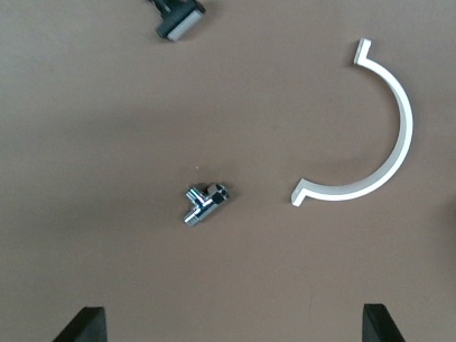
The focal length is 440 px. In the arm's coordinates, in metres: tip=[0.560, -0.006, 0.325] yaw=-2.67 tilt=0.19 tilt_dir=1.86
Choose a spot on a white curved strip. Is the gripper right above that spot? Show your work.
White curved strip: pixel (309, 190)
Spot straight below the gripper: (264, 126)
Offset right in the picture: about 0.049 m
Offset up in the picture: about -0.069 m
Picture right, in the arm's axes = (cos(yaw), sin(yaw)) = (cos(-2.67), sin(-2.67)) = (-0.891, -0.454)
Picture up, in the arm's axes = (-sin(yaw), cos(yaw)) = (0.454, -0.891)
Move = offset right * picture right + offset up * picture up = 0.049 * (-0.891, -0.454) + (-0.069) * (0.454, -0.891) = (-0.075, 0.039) m
New position = tip + move = (0.560, -0.006) + (-0.075, 0.039) = (0.485, 0.033) m
Length of the move = sqrt((-0.075)^2 + 0.039^2) = 0.085 m
Lined up (within 0.02 m)? 0.085 >= 0.02, so no
